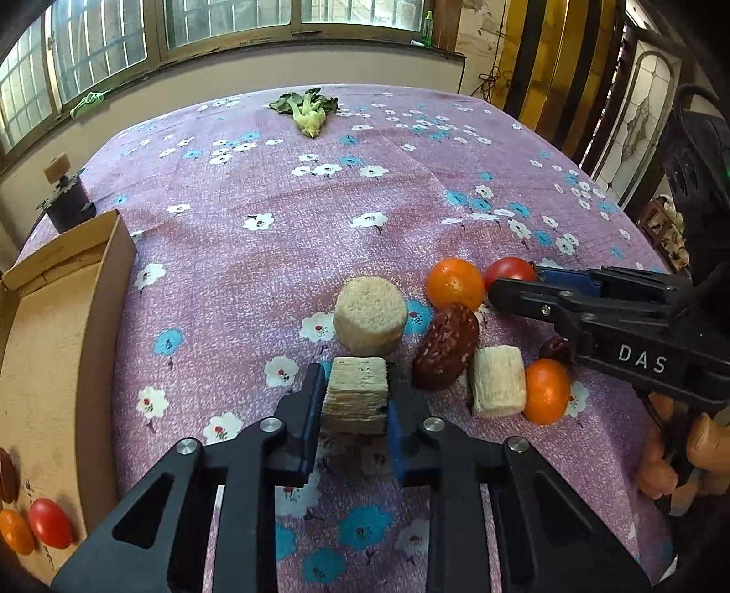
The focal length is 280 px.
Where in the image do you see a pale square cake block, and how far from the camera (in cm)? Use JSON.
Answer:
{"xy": [357, 398], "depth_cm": 9.6}

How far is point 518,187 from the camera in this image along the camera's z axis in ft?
0.850

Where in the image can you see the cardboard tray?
(55, 347)

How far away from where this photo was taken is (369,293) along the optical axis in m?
0.127

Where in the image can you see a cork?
(57, 169)

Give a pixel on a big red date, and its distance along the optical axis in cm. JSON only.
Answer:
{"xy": [447, 345], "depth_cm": 11.8}

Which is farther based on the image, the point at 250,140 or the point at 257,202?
the point at 250,140

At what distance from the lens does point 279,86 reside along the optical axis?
2.929 feet

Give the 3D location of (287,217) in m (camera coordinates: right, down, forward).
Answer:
(-0.047, -0.060, 0.197)

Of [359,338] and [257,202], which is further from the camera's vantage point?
[257,202]

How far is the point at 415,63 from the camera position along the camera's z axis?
2.987 feet

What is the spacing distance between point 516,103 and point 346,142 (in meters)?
1.314

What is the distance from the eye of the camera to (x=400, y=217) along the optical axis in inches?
7.84

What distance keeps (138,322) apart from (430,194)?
0.242 m

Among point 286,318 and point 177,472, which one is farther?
point 286,318

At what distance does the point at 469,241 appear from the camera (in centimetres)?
18.9

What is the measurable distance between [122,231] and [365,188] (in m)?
0.197

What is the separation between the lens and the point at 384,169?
246 millimetres

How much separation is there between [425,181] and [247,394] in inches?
8.85

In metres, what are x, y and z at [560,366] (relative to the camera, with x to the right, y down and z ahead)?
(0.106, 0.034, 0.111)

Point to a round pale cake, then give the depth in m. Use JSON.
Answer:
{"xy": [370, 316], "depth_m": 0.120}

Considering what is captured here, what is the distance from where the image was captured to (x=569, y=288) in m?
0.106

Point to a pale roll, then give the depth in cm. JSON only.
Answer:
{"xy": [498, 386], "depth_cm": 10.7}
